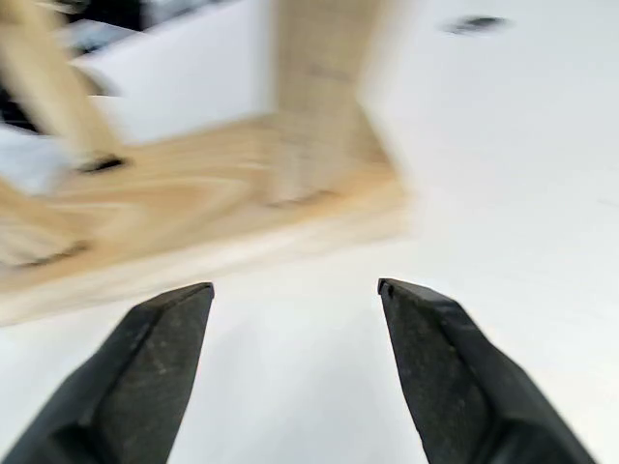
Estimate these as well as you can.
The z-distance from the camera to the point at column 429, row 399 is 0.070 metres.
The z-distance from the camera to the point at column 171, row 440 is 0.073 metres.
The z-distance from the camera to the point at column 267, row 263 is 0.170 metres.
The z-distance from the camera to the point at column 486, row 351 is 0.059 metres.
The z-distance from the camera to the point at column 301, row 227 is 0.158 metres.
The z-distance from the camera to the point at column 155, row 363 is 0.065 metres.
